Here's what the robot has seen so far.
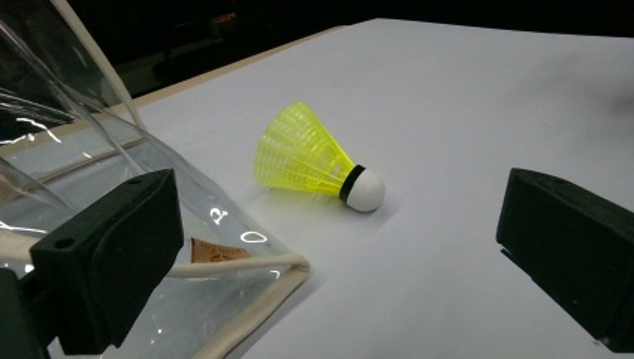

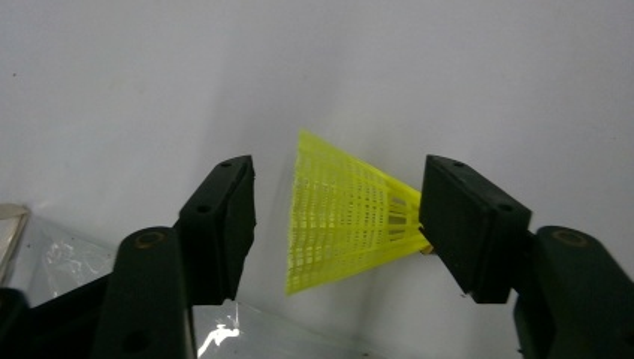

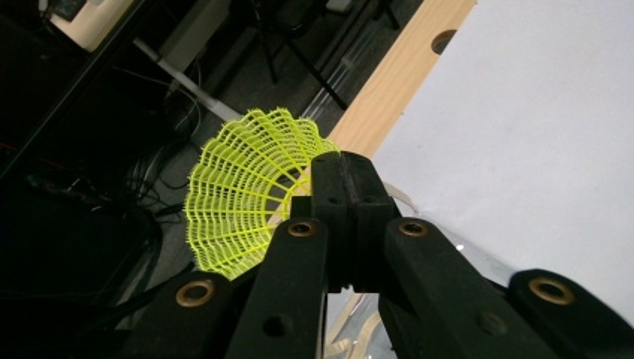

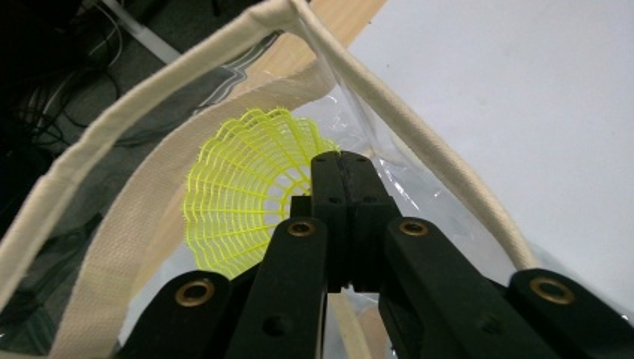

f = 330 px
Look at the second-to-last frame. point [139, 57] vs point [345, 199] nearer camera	Point [345, 199].
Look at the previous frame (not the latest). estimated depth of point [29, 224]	115.4cm.
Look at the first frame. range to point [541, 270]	7.8cm.
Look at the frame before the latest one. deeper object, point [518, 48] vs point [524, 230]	Point [518, 48].
